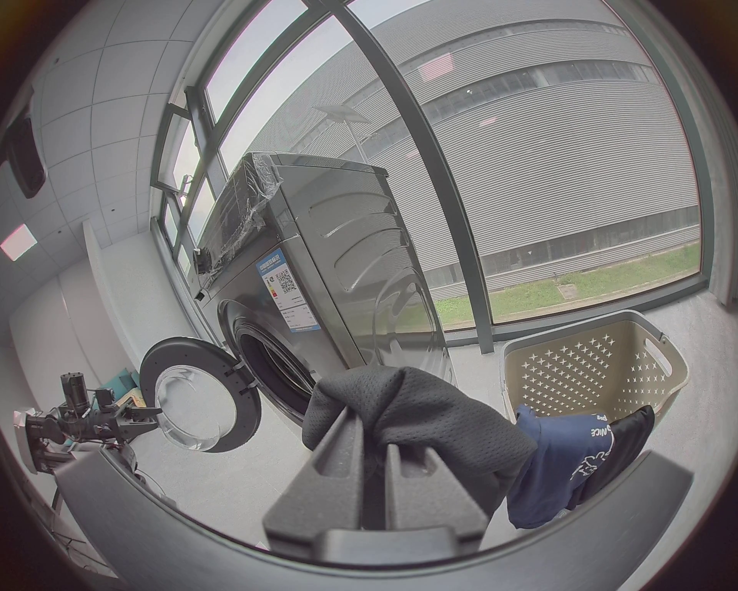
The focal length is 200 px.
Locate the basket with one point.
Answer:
(585, 362)

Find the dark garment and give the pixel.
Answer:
(415, 409)

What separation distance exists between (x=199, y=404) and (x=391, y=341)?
1.948 ft

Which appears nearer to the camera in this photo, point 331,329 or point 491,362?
point 331,329

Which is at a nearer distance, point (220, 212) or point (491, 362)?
point (220, 212)

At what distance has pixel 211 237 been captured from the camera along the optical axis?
287 mm

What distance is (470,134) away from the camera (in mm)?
609

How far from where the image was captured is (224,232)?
0.249 m

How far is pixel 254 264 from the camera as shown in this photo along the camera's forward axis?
0.825 ft

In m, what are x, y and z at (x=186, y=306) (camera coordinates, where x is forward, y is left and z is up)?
(2.867, 3.355, -0.216)

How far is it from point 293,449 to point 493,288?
120.3cm

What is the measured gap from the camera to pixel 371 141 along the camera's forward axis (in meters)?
0.776

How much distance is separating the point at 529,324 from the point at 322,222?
3.291 feet

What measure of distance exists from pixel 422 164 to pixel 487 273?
565 mm

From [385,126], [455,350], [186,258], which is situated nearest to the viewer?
[385,126]

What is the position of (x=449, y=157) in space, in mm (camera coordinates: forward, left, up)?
(693, -334, 568)

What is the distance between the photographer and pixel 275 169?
0.210 meters

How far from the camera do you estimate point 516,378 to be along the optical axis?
398 millimetres

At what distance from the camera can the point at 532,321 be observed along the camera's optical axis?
78.4 centimetres
